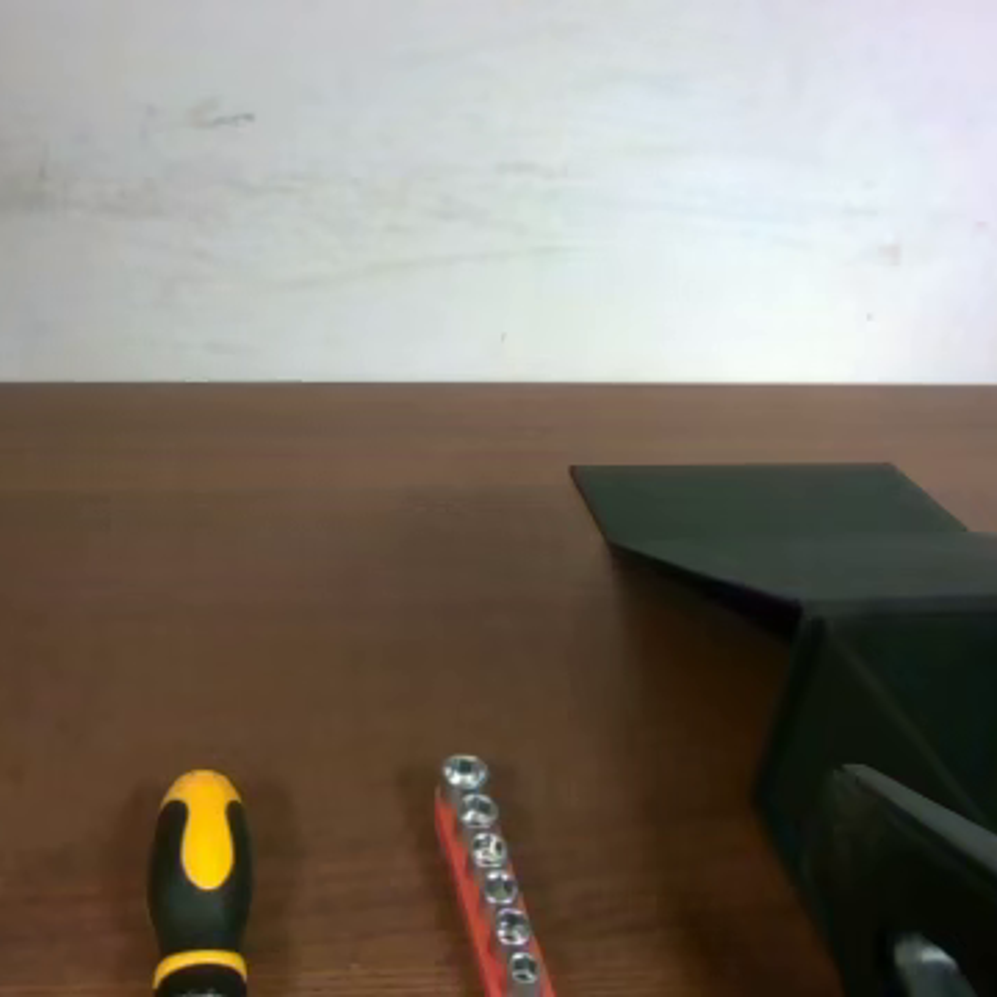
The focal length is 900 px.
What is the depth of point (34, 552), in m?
0.429
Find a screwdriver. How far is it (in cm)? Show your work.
Pixel: (203, 876)
Edges: (148, 883), (250, 883)
Size in pixels = 250 − 148 = 102 px
True size ≈ 2.9 cm
Depth = focal length × true size ÷ size in pixels = 900 × 2.9 ÷ 102 = 25.6 cm
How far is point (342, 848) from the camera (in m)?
0.293
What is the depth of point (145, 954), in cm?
25.8
